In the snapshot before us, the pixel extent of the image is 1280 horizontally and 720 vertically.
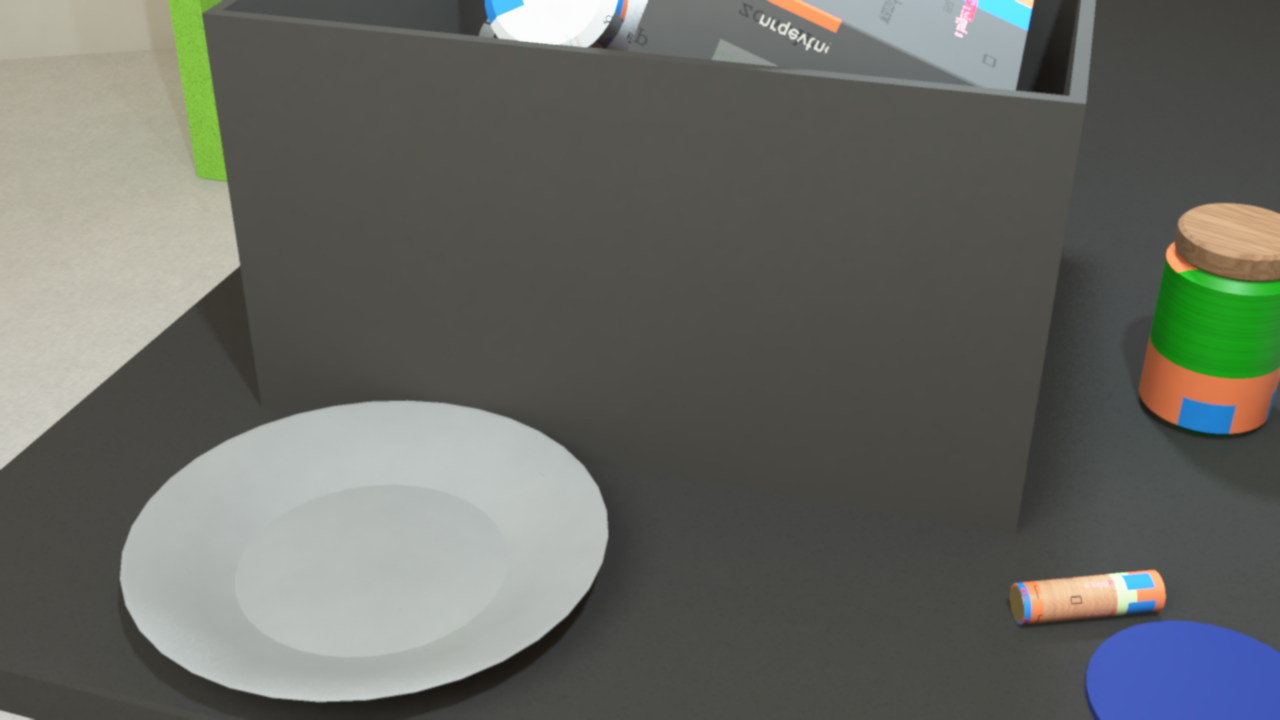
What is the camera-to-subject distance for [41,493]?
0.763 m

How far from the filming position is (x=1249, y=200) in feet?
3.451

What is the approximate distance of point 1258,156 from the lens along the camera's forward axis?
111.5cm

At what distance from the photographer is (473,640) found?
25.85 inches

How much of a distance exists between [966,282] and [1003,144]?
0.220ft

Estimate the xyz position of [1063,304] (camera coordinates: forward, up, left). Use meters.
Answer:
(0.928, 0.034, -0.256)

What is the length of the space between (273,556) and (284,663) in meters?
0.081

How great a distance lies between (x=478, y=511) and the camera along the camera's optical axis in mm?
744

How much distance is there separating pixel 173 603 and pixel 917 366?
0.348 m

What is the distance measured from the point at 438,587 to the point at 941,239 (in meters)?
0.273

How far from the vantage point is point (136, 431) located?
81.0 cm

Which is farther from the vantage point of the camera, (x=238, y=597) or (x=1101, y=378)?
(x=1101, y=378)

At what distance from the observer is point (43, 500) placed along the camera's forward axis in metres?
0.758

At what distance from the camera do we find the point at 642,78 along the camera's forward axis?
0.669 m

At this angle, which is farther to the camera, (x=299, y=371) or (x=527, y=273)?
(x=299, y=371)

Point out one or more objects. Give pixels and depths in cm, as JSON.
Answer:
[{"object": "jar", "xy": [1217, 323], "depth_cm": 76.8}]

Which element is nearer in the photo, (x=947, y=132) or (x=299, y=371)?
(x=947, y=132)

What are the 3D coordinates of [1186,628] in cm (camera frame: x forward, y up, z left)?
(67.3, -11.8, -24.0)
